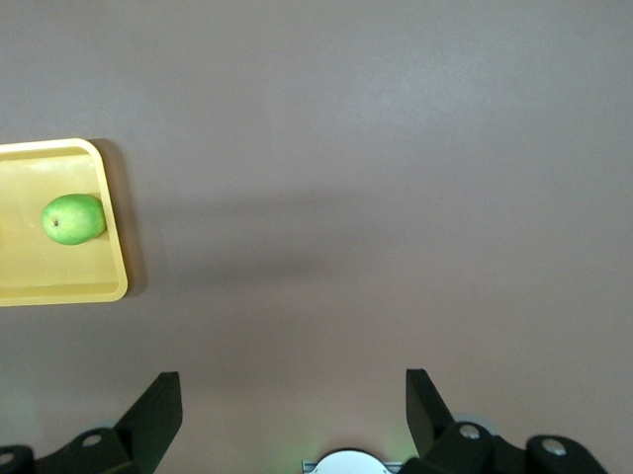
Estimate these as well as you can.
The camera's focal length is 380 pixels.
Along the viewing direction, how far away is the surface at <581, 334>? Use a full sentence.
The z-distance from the camera to the surface at <581, 334> is 23.4 inches.
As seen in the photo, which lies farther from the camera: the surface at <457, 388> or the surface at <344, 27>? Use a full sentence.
Of the pair the surface at <457, 388> and the surface at <344, 27>, the one farther out is the surface at <457, 388>.
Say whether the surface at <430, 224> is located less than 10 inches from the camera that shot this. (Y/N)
N
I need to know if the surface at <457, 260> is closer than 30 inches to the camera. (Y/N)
Y
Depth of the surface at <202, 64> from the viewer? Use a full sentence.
Relative to the camera, the surface at <202, 64> sits at a depth of 21.8 inches.
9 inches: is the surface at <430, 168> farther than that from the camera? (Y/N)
Y
